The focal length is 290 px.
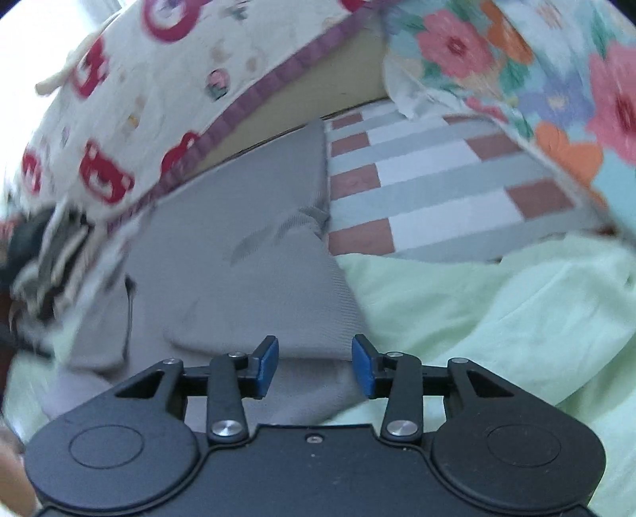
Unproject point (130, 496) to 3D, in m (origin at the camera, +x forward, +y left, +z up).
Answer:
(0.032, 0.031, -0.037)

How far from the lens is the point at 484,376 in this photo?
0.08 m

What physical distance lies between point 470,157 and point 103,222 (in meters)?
1.12

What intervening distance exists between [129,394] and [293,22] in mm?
673

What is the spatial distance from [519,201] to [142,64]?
839mm

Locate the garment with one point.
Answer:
(247, 278)

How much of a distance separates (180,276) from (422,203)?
0.33 m

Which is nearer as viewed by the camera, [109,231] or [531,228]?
[531,228]

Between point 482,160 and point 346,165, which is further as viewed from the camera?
point 346,165

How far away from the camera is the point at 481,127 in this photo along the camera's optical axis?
345 millimetres

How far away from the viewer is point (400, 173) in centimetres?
34.5

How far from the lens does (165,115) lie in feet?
2.03

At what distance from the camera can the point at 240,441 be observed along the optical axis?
5.3 cm

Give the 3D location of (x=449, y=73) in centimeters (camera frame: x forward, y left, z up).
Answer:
(44.9, -27.3, 40.8)

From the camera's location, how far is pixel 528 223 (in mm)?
213

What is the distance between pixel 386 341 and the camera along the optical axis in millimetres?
185

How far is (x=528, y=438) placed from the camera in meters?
0.04

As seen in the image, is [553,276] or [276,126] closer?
[553,276]
